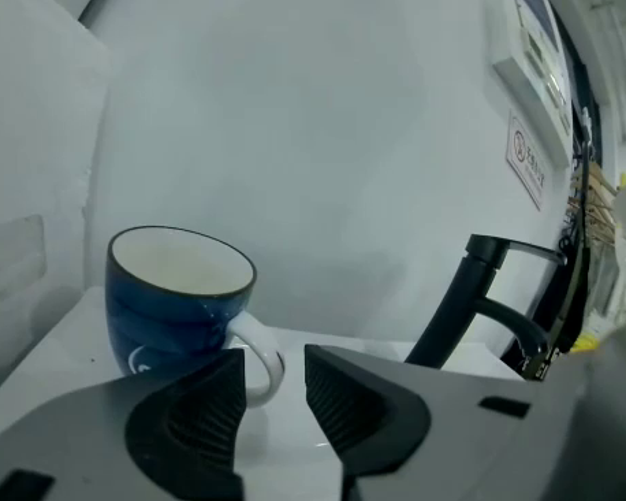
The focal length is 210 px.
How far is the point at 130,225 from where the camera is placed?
16.3cm

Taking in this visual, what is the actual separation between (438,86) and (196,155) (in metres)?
0.338

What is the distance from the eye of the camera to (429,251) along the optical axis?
0.299 meters

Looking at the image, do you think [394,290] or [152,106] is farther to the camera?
[394,290]

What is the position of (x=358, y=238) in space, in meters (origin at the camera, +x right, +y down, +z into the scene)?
(0.056, -0.014, 0.252)

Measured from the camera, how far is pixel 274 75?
172 millimetres

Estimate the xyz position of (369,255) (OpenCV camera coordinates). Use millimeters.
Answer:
(72, 6, 263)

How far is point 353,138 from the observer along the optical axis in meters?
0.218

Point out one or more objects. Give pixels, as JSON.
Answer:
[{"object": "blue cup", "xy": [170, 300]}]

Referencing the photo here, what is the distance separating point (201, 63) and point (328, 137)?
15.8cm

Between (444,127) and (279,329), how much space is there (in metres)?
0.357

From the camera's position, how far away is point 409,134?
239 mm

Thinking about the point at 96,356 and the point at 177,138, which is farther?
the point at 177,138

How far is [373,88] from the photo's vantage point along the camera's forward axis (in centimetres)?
20.9

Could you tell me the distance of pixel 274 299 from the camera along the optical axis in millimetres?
240

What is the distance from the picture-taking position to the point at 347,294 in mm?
270

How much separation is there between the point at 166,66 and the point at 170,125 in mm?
69

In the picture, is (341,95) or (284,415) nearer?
(284,415)
